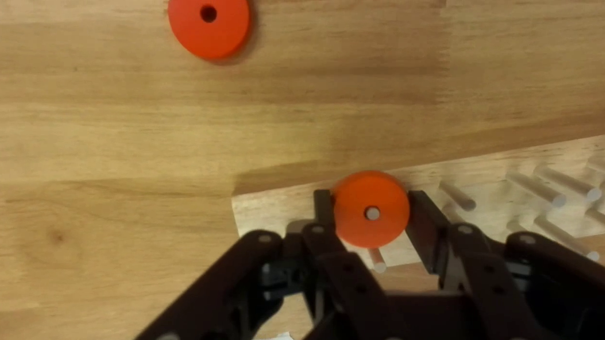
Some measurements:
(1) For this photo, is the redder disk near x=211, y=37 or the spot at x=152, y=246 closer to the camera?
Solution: redder disk near x=211, y=37
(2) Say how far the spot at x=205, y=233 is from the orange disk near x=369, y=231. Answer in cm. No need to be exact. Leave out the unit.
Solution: 9
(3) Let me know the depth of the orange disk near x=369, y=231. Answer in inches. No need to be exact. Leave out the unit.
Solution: 6
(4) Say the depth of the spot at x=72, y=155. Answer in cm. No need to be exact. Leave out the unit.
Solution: 18
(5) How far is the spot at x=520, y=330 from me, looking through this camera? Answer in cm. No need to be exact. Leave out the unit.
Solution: 7
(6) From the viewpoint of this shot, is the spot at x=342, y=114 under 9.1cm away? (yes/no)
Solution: No.
